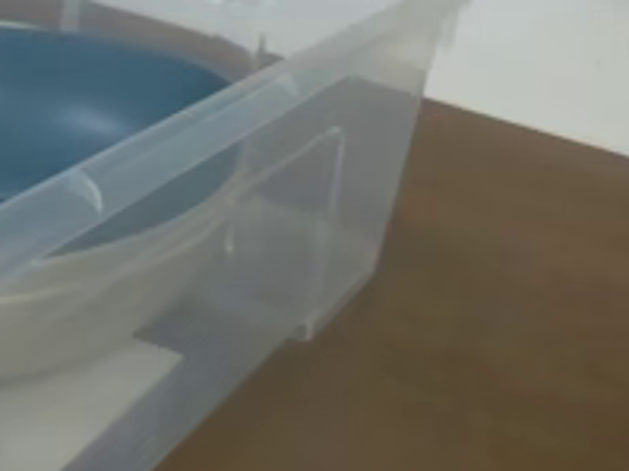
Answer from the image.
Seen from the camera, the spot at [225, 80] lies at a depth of 435 mm.
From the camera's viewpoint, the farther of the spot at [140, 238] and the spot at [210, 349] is the spot at [210, 349].
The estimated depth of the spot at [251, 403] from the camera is 381 mm.
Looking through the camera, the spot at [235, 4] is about 479 mm away.
